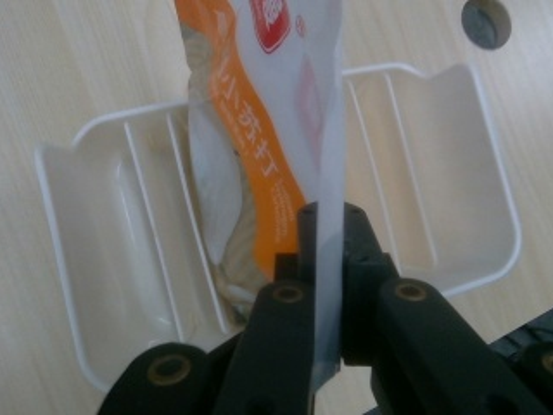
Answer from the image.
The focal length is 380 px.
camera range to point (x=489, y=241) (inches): 8.5
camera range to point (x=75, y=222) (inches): 7.4
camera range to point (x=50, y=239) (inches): 9.9
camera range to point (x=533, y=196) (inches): 12.2
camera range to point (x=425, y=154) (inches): 9.6
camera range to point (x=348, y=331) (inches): 3.1
